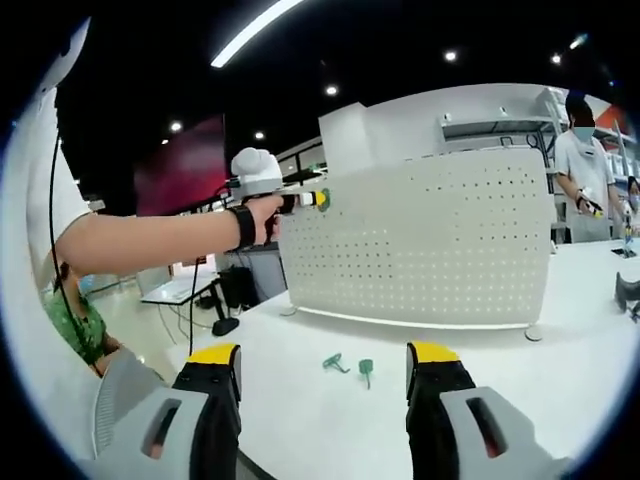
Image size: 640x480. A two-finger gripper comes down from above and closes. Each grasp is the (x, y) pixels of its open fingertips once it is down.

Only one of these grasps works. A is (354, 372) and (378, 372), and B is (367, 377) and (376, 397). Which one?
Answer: A

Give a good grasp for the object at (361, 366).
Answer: [[356, 374], [376, 368]]

